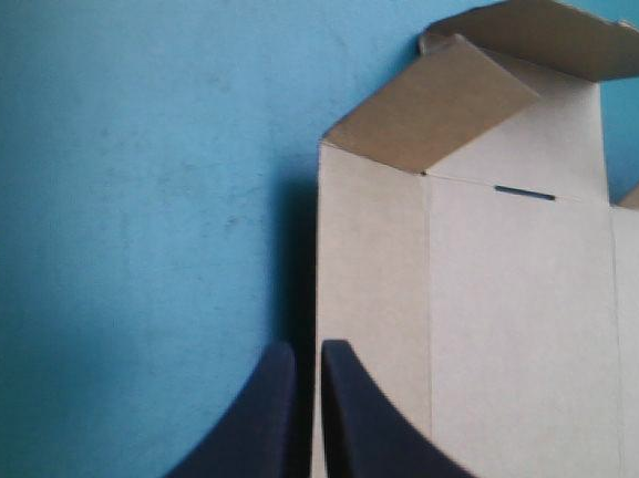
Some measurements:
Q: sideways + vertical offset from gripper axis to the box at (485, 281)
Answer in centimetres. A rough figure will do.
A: Shift 13 centimetres to the right and 9 centimetres down.
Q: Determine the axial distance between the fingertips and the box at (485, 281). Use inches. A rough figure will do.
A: About 9 inches along the axis.
